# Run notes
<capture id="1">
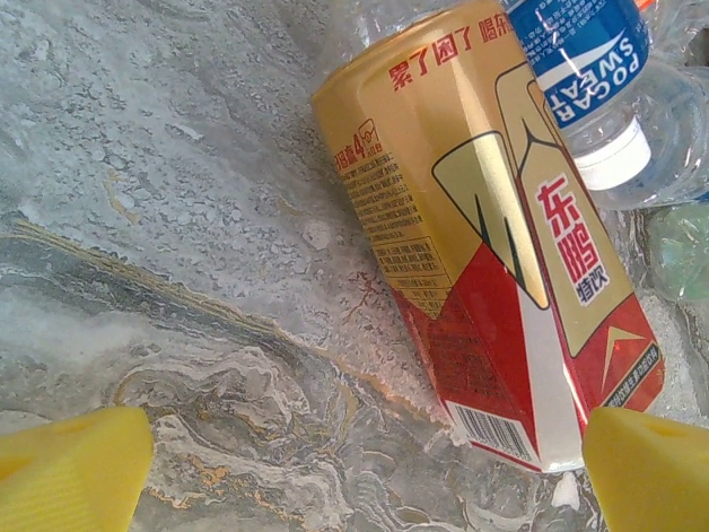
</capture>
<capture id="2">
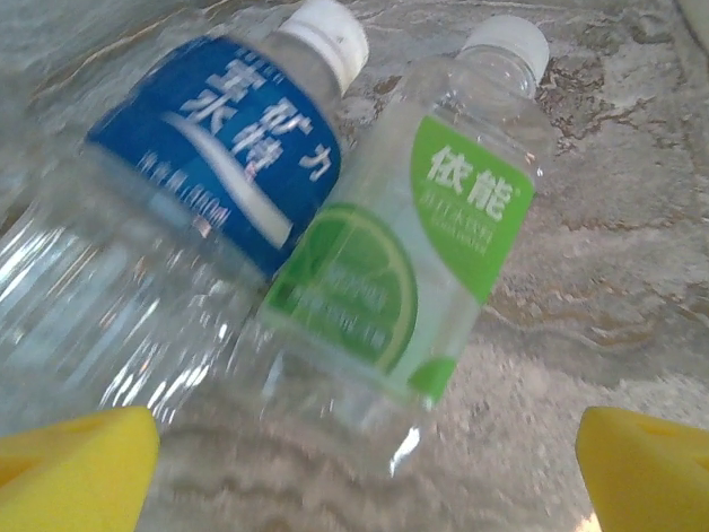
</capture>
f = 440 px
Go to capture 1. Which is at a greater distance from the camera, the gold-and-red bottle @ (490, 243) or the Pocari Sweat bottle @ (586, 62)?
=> The Pocari Sweat bottle
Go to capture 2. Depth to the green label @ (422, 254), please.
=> ~12.1 cm
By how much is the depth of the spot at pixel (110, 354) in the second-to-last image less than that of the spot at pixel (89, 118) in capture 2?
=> 4.7 cm
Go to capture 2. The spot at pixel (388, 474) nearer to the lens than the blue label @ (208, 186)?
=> No
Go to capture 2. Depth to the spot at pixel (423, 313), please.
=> ~11.9 cm
